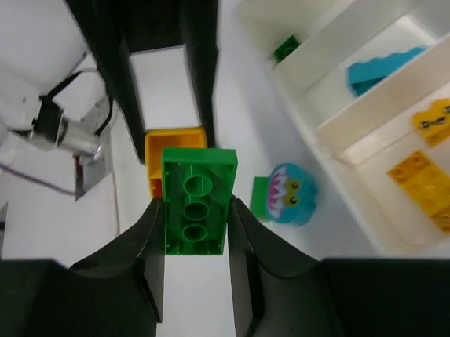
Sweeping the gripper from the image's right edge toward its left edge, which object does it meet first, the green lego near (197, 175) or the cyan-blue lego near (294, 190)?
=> The cyan-blue lego.
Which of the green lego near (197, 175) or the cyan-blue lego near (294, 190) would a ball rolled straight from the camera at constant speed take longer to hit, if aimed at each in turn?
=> The cyan-blue lego.
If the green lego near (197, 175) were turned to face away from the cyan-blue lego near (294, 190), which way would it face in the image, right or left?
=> Left.
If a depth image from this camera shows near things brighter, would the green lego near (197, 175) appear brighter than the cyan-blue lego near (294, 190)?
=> Yes.
